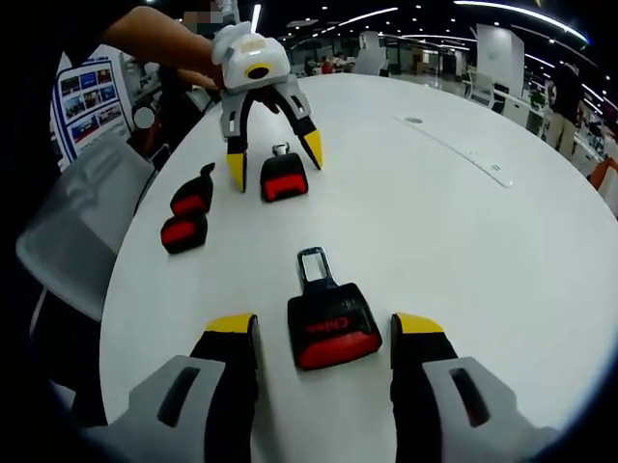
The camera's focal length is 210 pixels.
### Can you estimate how far point (241, 86) is from point (476, 279)? (Unit: cm)
30.6 cm

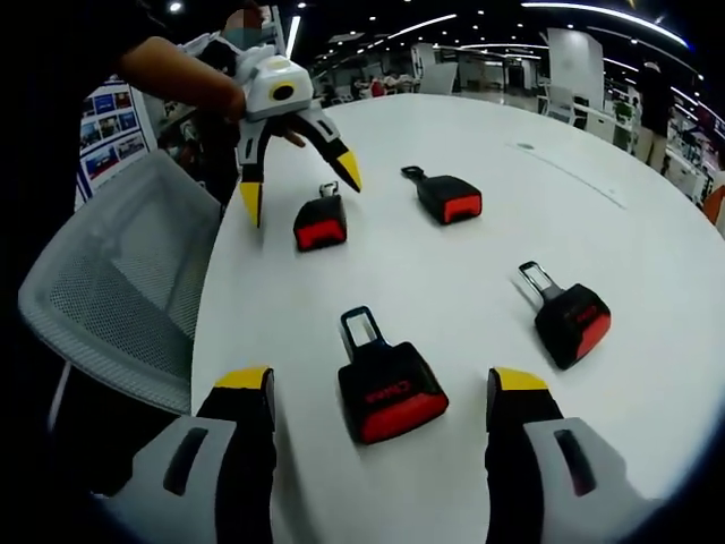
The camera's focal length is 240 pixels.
### Can you estimate how far point (429, 338) is from point (329, 149)? (Unit: cm)
22.5 cm

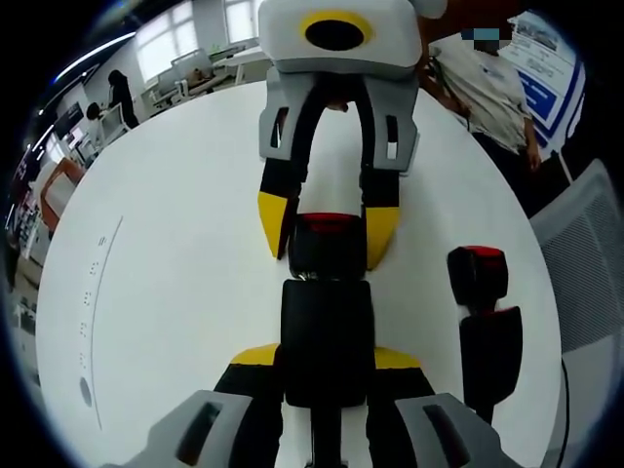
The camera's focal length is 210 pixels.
### Can you estimate how far point (182, 354) is from point (405, 347)? (Unit: cm)
16.4 cm

